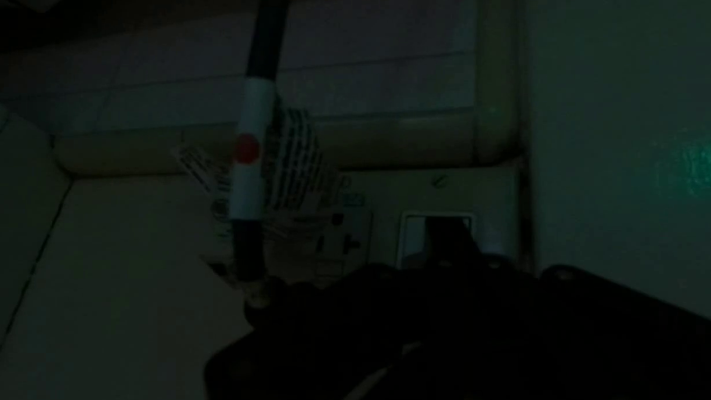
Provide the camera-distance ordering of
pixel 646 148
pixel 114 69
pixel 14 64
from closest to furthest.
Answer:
pixel 646 148
pixel 114 69
pixel 14 64

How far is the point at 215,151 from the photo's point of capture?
22.5cm

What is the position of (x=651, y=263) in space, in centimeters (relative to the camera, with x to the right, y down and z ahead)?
(10.2, 2.2, 14.5)

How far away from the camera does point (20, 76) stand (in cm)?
31.8

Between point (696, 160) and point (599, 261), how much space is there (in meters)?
0.053

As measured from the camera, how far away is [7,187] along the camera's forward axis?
0.803 feet

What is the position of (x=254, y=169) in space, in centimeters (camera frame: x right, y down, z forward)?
(-2.8, -0.9, 11.8)

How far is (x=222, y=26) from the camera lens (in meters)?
0.268

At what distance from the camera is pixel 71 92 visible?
0.949 feet

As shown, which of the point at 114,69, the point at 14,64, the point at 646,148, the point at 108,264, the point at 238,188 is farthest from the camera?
the point at 14,64

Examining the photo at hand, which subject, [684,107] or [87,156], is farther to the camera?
[87,156]

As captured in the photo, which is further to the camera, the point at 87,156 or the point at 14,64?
the point at 14,64

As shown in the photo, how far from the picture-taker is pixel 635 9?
0.188m

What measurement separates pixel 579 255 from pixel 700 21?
4.59 inches

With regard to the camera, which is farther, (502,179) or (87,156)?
(87,156)

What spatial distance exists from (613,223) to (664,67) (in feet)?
0.240

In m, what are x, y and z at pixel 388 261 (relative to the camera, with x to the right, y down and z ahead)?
(0.014, 0.026, 0.182)

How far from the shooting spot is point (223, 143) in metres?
0.223

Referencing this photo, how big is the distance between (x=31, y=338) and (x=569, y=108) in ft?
0.964

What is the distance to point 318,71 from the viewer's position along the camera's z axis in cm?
22.4

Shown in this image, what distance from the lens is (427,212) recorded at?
186 mm

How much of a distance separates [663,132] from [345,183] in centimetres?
13.2

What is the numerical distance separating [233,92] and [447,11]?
123 millimetres
